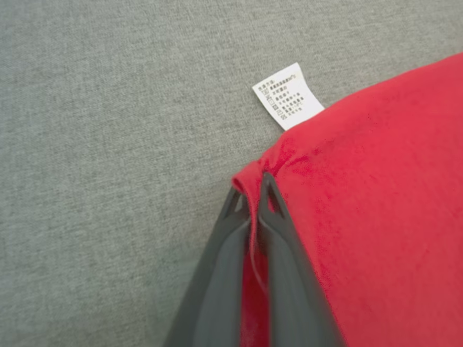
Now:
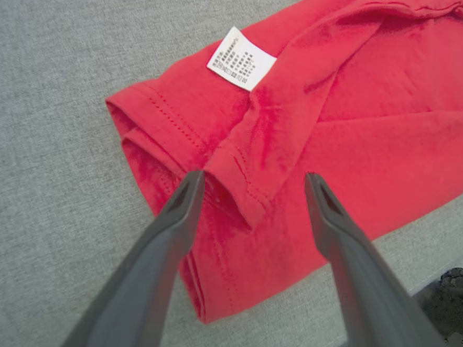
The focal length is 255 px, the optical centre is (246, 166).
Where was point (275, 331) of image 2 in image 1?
out of view
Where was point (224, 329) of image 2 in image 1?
out of view
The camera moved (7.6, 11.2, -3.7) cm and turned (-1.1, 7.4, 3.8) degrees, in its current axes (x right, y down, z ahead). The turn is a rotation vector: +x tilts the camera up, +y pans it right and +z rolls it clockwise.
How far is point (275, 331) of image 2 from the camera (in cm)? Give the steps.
Match in image 1: out of view, so can't triangulate
Depth ≈ 14.5 cm
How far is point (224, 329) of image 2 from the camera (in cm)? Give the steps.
Match in image 1: out of view, so can't triangulate
Depth ≈ 13.6 cm
